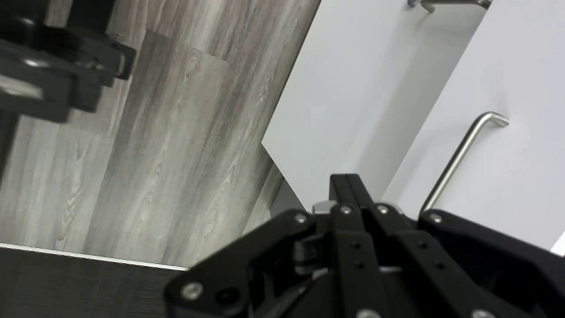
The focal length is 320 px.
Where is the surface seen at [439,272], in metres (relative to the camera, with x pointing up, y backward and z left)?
(-0.030, -0.085, -0.040)

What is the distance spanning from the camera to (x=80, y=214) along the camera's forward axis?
35.11 inches

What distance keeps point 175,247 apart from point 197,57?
58.1 centimetres

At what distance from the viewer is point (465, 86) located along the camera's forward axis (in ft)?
0.88

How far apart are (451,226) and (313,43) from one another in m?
0.72

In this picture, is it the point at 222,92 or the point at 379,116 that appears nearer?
the point at 379,116

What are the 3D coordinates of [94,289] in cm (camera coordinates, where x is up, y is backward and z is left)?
(-38.8, -97.4, 57.2)

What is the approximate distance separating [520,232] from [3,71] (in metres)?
0.38

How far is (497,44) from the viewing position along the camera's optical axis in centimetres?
25.9

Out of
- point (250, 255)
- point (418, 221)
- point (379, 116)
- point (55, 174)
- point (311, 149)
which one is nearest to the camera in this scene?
point (250, 255)

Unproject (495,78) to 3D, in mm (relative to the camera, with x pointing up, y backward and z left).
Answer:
(67, -267, -173)

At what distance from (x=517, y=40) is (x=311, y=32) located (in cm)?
58.9

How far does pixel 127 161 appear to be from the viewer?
86.8 centimetres

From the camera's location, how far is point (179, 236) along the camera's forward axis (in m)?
1.01

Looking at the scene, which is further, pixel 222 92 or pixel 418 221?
pixel 222 92

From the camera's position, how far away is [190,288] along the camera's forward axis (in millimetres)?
86

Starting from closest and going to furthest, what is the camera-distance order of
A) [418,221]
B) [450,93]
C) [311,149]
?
[418,221] < [450,93] < [311,149]

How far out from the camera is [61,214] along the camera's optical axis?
87.6cm

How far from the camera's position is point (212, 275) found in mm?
91

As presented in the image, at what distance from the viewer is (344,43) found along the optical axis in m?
0.64

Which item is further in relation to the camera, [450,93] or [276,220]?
[450,93]

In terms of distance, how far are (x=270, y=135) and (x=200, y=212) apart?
33.3 cm

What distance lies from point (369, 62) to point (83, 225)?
0.86 m
